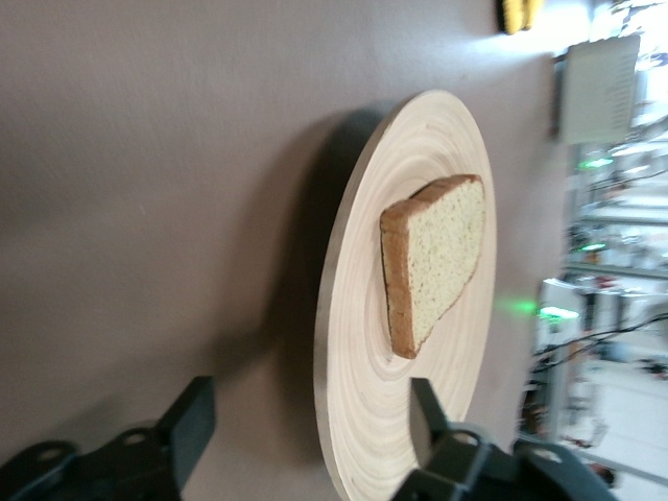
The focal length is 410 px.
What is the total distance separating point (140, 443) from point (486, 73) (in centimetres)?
54.6

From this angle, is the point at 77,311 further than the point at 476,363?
No

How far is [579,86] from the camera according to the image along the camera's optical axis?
0.998m

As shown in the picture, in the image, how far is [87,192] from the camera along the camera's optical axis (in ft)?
0.459

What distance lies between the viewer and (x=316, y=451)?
275 mm

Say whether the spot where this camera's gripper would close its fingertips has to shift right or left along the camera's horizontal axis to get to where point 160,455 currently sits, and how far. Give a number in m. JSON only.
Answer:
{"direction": "left", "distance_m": 0.035}

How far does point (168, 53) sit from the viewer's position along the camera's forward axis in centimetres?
15.9

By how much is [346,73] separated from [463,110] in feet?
0.346

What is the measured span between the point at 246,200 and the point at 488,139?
1.441 ft

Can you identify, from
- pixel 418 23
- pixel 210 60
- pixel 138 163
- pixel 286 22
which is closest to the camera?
pixel 138 163

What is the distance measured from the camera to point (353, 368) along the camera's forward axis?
251mm

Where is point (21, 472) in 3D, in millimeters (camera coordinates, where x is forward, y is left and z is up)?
(95, 74, -51)

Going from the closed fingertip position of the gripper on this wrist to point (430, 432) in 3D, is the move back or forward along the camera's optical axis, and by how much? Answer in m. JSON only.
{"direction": "back", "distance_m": 0.044}

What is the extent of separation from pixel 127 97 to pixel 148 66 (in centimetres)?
1.6

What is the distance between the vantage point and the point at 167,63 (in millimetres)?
159

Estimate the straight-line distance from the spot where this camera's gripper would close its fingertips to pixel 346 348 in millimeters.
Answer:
69

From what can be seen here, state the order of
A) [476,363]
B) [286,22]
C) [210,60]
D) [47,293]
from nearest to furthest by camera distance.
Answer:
1. [47,293]
2. [210,60]
3. [286,22]
4. [476,363]

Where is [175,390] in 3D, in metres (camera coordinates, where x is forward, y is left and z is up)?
(0.178, 0.071, -0.060)

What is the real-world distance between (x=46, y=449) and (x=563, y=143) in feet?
4.477

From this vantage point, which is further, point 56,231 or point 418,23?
point 418,23

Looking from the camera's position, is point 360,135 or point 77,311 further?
point 360,135

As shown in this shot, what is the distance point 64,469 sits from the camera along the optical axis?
3.88 inches

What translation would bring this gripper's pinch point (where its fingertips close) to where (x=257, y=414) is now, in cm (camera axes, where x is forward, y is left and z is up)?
(5.7, 3.4, -2.6)

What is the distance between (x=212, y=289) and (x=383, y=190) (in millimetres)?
124

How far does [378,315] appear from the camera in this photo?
29.2 cm

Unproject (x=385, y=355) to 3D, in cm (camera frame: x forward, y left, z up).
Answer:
(30.7, -3.7, -7.6)

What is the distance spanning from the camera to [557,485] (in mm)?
91
